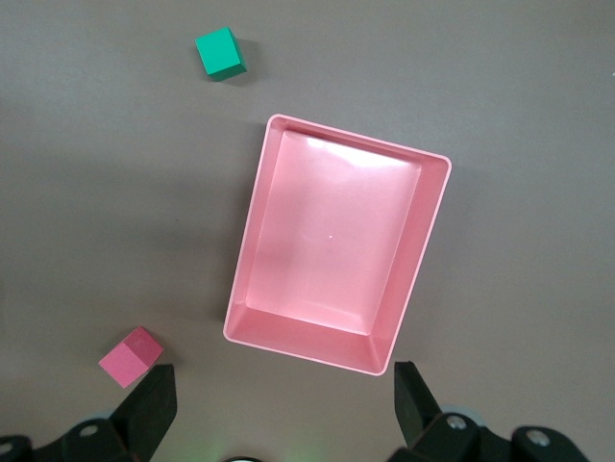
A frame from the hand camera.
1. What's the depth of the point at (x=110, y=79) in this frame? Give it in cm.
55
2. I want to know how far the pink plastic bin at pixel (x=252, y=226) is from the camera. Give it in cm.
52
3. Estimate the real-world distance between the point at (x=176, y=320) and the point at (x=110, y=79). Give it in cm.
39
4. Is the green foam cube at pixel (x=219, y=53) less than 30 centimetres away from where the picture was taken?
No.
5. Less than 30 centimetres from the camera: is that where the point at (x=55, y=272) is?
No.
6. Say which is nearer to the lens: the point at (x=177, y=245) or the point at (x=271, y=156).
point at (x=271, y=156)
